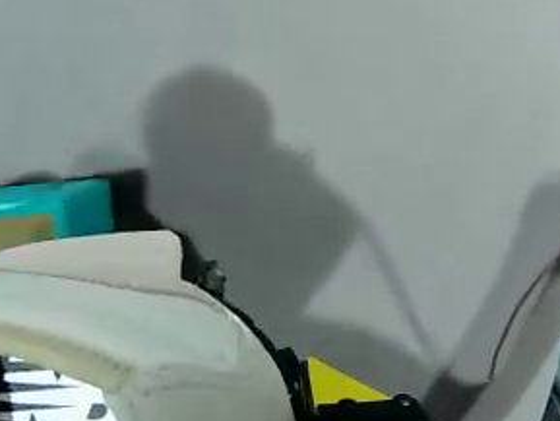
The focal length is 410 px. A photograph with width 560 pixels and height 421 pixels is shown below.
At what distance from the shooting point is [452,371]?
0.477m

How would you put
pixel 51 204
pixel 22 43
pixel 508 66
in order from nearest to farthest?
pixel 51 204, pixel 22 43, pixel 508 66

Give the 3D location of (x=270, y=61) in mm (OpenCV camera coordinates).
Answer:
(-10, -138, 364)

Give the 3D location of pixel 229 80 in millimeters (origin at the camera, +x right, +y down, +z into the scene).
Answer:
(-47, -118, 361)

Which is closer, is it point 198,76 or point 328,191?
point 198,76

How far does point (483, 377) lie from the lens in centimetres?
49.3

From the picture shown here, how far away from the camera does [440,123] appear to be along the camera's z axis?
0.409m

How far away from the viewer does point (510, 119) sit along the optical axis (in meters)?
0.427

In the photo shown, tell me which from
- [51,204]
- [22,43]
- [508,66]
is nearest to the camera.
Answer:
[51,204]

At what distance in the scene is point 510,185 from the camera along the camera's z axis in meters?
0.442

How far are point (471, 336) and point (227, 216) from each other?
13.64 inches

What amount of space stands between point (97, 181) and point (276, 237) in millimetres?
176

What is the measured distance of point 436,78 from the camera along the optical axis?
399mm

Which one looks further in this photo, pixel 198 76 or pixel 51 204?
pixel 198 76

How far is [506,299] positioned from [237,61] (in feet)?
1.437

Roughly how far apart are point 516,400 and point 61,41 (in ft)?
2.510

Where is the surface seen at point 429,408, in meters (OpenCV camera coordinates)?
(0.200, 0.268, 0.483)

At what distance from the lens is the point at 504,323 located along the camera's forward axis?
480 mm

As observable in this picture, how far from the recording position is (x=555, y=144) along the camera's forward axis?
447 millimetres

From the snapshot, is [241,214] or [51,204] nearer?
[51,204]

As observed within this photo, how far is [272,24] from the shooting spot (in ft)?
1.174

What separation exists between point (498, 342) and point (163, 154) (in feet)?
1.583

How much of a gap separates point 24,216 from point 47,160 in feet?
0.469
